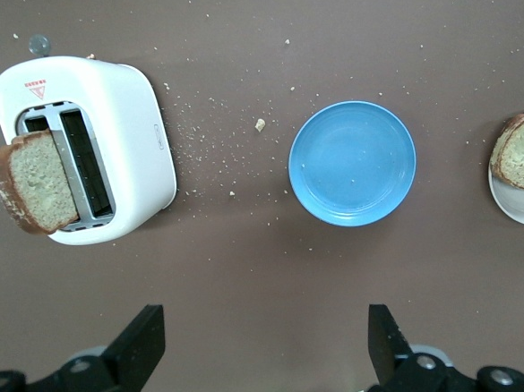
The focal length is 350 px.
The forward offset of the blue plate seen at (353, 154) from the gripper's fingertips along the approach axis is 397 mm.
For the arm to point straight at the bread slice seen at (37, 195), its up/down shift in the gripper's own frame is 30 mm up.
The lateral move that lines the hand up with the blue plate is 111 mm to the right.
The sideways and vertical offset from the gripper's axis to the toaster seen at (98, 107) is 205 mm to the left and 125 mm up.
Counting only the direction the gripper points, the bread slice seen at (37, 195) is ahead of the jaw tips by 199 mm.
Relative to the gripper, the bread slice seen at (37, 195) is on the left.
For the jaws to point directly at the blue plate, the camera frame direction is up.
